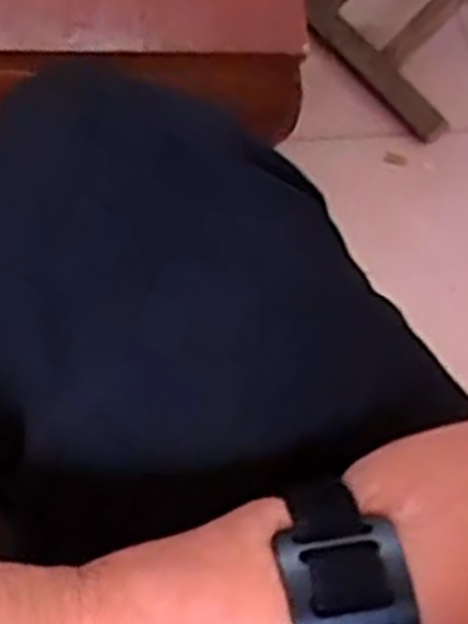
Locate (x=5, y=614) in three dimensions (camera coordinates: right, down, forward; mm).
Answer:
(-64, 84, 260)

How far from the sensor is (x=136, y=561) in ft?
0.939

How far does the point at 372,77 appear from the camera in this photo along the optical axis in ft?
3.234

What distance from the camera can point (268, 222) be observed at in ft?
1.069

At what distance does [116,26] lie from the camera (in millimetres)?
756

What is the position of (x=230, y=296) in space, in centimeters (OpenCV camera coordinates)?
(-0.2, -0.5, 31.6)

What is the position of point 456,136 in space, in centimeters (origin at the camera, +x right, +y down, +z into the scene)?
(21.6, -17.3, 96.6)

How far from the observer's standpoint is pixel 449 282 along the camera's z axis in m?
0.884

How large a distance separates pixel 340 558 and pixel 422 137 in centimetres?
74.4

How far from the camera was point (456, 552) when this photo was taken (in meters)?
0.289

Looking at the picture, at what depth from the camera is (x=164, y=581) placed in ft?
0.910

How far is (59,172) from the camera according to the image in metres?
0.301

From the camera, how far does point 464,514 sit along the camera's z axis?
29.2cm

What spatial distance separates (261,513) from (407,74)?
78.4cm
